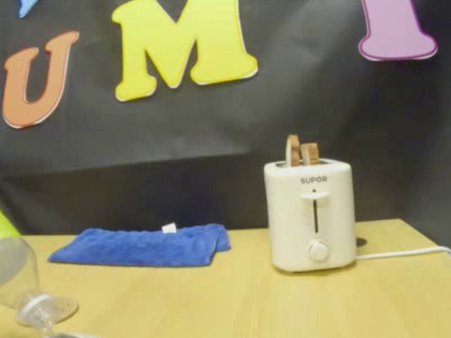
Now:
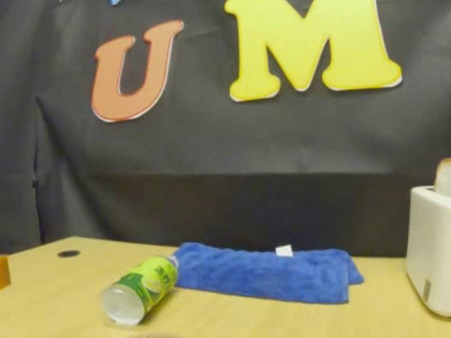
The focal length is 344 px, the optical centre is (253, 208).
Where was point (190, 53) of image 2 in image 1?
[84, 60]
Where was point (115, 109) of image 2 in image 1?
[22, 116]
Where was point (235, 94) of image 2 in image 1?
[120, 95]
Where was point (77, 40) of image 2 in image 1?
out of view
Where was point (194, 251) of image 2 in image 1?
[93, 235]
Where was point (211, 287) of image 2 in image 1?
[100, 261]
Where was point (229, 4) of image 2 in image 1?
[115, 14]
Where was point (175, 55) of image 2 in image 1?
[71, 63]
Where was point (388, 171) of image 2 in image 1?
[247, 151]
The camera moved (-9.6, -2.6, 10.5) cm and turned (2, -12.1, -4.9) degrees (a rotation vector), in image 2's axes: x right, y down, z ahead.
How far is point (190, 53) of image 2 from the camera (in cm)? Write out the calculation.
In image 1: (84, 60)
Lens distortion: too large to triangulate
Estimated depth ≈ 74.3 cm
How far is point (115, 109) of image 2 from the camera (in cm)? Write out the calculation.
In image 1: (22, 116)
Lens distortion: too large to triangulate
Estimated depth ≈ 85.5 cm
